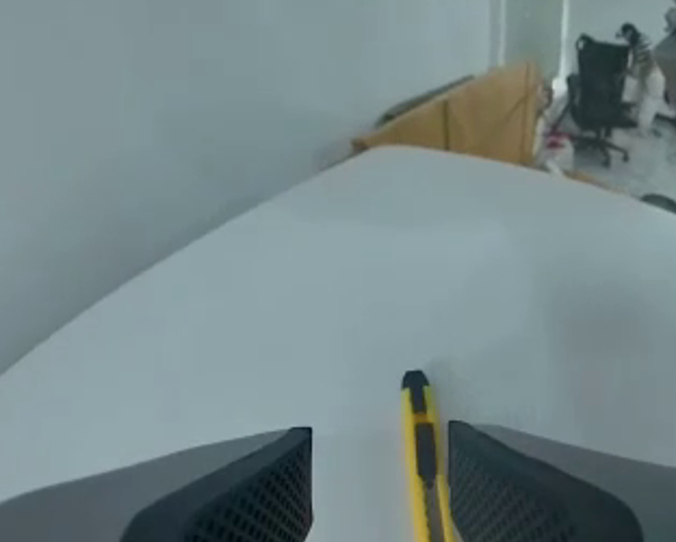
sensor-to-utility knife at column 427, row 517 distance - 119 millimetres
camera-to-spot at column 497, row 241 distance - 256 millimetres
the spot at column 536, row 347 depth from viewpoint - 176 millimetres
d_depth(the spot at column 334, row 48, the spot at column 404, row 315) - 343 millimetres
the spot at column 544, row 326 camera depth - 186 millimetres
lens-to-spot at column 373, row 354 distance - 197 millimetres
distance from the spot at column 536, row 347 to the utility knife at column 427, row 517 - 117 millimetres
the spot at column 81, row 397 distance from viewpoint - 206 millimetres
